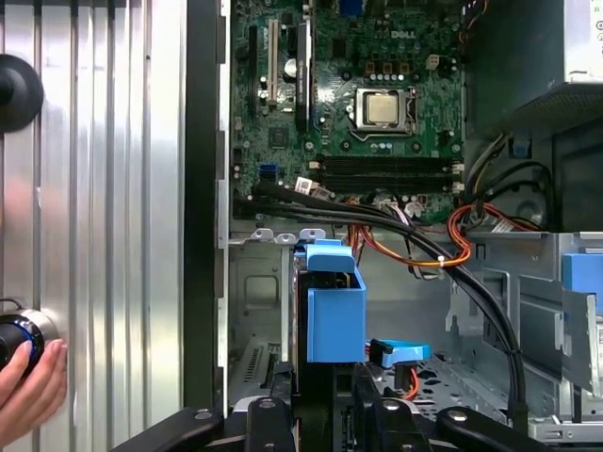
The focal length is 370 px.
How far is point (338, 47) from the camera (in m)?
0.40
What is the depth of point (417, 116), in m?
0.40
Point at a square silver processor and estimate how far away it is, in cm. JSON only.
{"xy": [382, 110], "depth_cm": 39.2}
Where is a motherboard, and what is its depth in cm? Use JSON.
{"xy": [349, 85], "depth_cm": 39.7}
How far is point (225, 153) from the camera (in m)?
0.24
